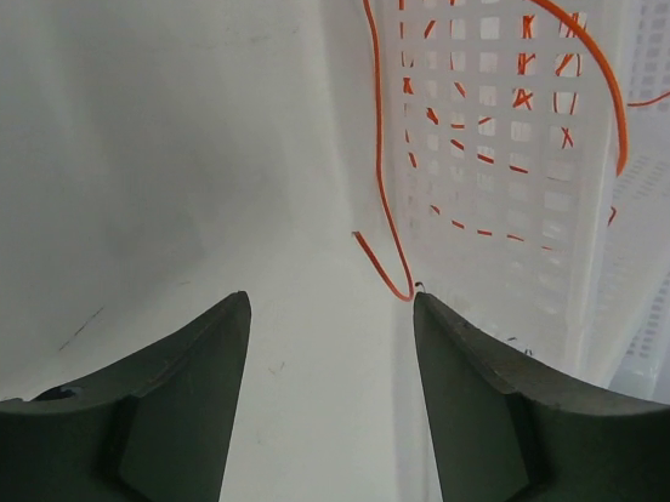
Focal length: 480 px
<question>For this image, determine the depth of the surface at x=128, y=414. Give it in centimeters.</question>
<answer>Roughly 6.5 cm</answer>
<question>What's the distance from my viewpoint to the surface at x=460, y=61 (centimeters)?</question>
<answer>Roughly 16.1 cm</answer>
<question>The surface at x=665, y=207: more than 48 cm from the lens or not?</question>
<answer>Nope</answer>
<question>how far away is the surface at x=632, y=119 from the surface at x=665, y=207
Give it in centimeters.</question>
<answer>Roughly 11.5 cm</answer>
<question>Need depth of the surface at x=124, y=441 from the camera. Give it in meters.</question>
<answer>Roughly 0.064 m</answer>
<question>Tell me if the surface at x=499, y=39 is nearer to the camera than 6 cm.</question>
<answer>Nope</answer>
